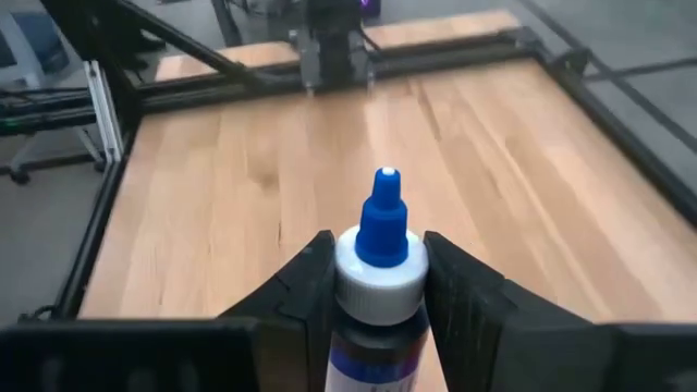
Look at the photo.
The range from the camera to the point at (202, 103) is 0.62 m.
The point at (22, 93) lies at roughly 0.66 m from the camera.
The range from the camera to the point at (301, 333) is 0.06 m.
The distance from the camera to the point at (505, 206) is 0.45 m.
